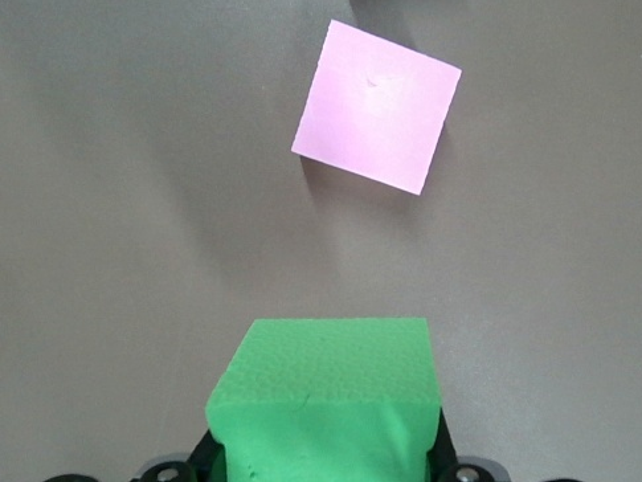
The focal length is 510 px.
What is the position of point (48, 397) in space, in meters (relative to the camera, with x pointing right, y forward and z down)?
(-0.162, 0.317, 0.094)

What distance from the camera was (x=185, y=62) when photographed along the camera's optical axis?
0.288 metres

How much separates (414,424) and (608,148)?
24.3cm

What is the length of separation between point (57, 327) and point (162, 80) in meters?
0.155

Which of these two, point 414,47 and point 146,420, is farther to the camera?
point 146,420

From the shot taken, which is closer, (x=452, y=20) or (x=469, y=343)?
(x=452, y=20)

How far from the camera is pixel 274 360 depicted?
147 millimetres

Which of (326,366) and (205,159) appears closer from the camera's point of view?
(326,366)

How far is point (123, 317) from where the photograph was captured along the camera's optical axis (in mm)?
309

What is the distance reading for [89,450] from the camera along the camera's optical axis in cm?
32.1

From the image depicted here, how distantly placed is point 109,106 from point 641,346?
34.7 cm

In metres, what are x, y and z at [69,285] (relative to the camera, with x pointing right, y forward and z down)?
(-0.144, 0.307, 0.026)

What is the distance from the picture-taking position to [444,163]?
0.292 m

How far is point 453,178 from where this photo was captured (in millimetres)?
293

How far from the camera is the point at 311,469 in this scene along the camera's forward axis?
12.7 centimetres

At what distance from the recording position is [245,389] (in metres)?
0.132

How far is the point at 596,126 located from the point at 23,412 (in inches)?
14.94

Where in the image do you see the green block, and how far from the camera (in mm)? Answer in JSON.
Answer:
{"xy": [327, 423], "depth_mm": 124}
